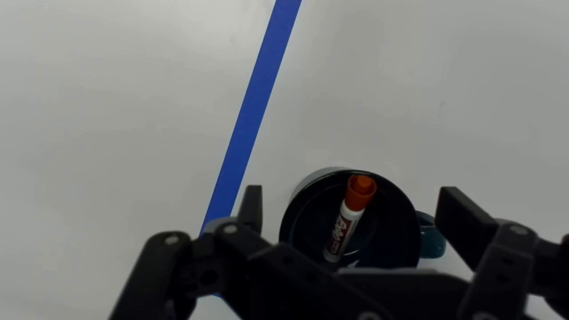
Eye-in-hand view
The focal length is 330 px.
Is the marker at <345, 220> more distant from the camera than 4.1 inches?
Yes.
Less than 7 inches from the camera: is that where the spot at pixel <46, 111> is?
No.
Which would the camera see as farther away: the spot at pixel <387, 76> or the spot at pixel <506, 285>?
spot at pixel <387, 76>
Tell me how far into the scene the spot at pixel <10, 283> sits, measured from the camera. Answer in inches. Leave out the unit.
13.6
How far is the marker at <345, 220> to the spot at pixel <506, 285>? Answer in inches. Leave out the unit.
6.5
